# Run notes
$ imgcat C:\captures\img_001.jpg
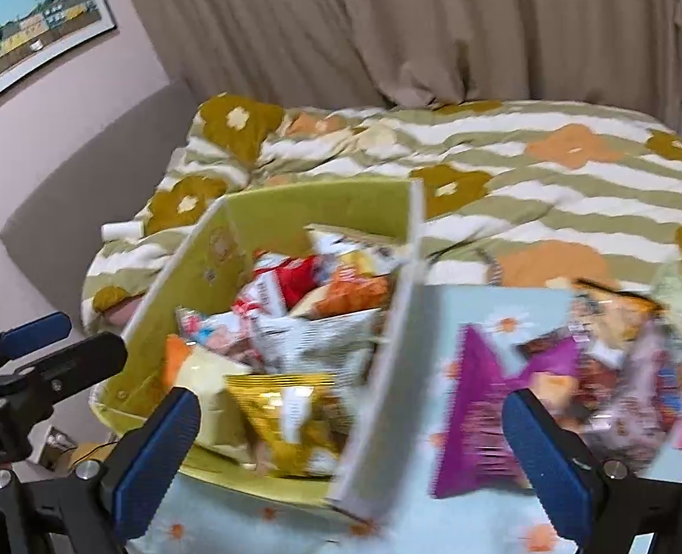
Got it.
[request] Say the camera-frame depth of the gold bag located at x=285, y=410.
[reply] 8.8 inches
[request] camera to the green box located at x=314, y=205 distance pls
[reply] 14.6 inches
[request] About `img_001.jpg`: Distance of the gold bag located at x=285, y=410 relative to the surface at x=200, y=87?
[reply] 58.3 inches
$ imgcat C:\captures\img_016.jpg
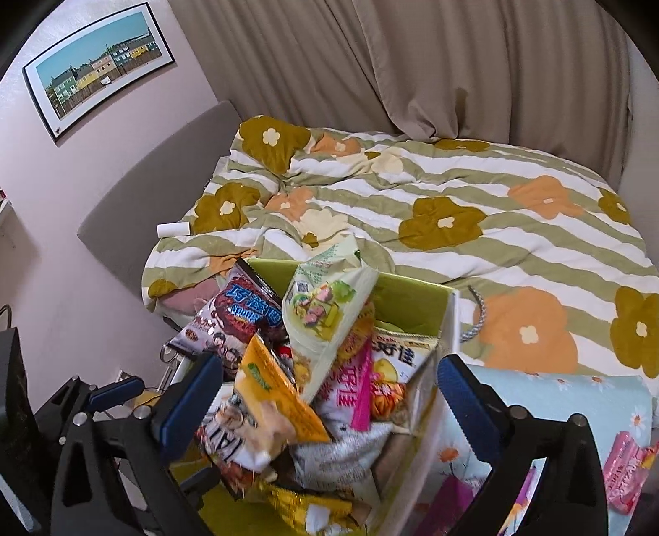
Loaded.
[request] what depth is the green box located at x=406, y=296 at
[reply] 8.6 inches
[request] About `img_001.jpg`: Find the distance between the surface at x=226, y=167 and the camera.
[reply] 40.8 inches
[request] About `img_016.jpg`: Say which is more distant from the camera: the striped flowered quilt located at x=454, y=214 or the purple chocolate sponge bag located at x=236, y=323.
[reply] The striped flowered quilt
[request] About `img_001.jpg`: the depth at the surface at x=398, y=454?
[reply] 10.3 inches
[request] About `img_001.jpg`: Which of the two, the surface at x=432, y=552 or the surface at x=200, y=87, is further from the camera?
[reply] The surface at x=200, y=87
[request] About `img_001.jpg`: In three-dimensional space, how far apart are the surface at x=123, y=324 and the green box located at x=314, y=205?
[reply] 25.9 inches
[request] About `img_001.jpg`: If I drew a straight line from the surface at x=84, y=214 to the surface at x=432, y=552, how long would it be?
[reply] 48.0 inches
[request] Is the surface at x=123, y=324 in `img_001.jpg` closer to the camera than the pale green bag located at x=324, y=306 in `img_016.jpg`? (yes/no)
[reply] No
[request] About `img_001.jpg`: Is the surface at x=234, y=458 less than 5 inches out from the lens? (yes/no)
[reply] No
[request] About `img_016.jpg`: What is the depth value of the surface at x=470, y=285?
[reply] 19.3 inches
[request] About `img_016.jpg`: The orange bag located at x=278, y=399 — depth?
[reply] 6.6 inches
